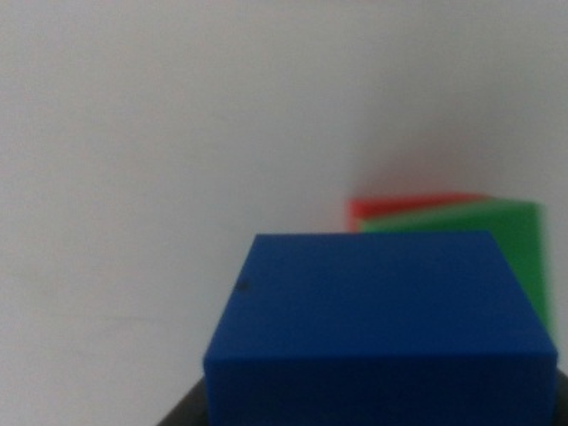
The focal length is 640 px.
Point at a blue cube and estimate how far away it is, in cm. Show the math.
Location: (381, 355)
Edge pixels: (204, 370), (554, 370)
Size in the image = 554 - 204 = 350 px
Actual size: about 5.1 cm
Distance from the camera = focal length * actual size / size in the image = 640 * 5.1 / 350 = 9.3 cm
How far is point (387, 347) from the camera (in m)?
0.092
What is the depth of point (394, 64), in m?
0.267
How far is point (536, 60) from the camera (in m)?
0.271
